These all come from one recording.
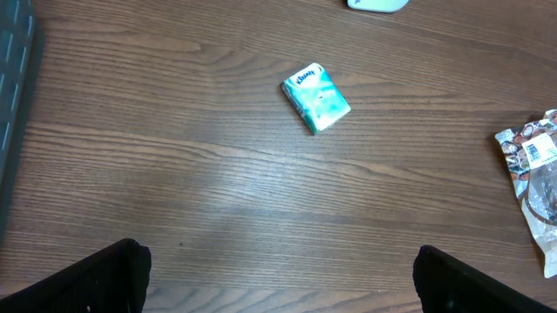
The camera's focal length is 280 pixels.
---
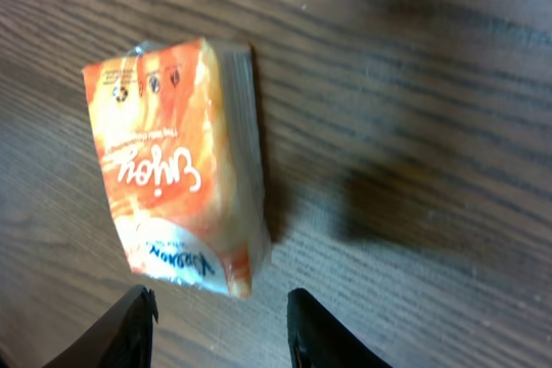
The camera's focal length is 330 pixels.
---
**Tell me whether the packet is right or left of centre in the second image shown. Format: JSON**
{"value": "left"}

